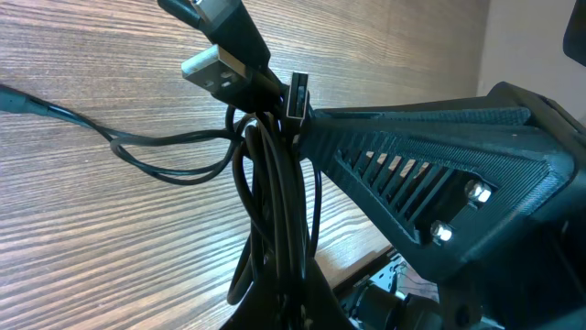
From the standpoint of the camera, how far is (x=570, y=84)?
65.5 centimetres

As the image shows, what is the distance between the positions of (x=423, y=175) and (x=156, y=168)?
0.217 metres

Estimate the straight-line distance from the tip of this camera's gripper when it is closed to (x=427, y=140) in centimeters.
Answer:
6.2

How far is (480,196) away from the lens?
0.318 ft

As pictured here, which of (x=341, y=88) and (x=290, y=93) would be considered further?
(x=341, y=88)

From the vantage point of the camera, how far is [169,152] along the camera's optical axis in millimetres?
256

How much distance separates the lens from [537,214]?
92 mm

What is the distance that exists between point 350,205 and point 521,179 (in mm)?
384

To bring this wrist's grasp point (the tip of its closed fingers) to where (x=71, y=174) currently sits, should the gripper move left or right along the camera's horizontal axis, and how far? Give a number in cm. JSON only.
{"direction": "left", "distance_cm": 15.8}

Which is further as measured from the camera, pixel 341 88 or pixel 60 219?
pixel 341 88

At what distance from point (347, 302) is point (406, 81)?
1.243 feet

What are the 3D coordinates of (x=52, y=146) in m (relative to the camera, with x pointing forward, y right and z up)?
(0.200, -0.164, 0.013)

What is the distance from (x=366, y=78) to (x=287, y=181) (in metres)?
0.376

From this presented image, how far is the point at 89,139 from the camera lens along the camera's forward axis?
0.214m

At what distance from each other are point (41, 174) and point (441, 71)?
25.76 inches

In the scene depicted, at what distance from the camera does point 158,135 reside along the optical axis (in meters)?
0.247

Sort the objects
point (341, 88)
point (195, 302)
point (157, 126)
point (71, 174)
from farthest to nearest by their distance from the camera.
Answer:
point (341, 88) > point (195, 302) > point (157, 126) > point (71, 174)

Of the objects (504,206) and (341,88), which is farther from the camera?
(341,88)

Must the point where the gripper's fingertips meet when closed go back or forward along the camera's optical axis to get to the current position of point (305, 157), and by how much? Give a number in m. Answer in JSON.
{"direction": "forward", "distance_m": 0.025}

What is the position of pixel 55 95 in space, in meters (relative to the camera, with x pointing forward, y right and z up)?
(0.196, -0.159, 0.047)

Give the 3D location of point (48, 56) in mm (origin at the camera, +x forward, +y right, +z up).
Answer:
(190, -159, 71)

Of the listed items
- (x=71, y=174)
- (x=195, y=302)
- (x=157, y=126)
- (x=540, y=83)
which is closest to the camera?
(x=71, y=174)

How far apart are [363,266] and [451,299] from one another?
0.445 meters

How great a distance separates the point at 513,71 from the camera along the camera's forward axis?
0.723 meters

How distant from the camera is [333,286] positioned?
1.571 ft

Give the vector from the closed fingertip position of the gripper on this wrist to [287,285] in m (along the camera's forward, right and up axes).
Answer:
(-0.018, -0.001, 0.002)

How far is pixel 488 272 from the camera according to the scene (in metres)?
0.104
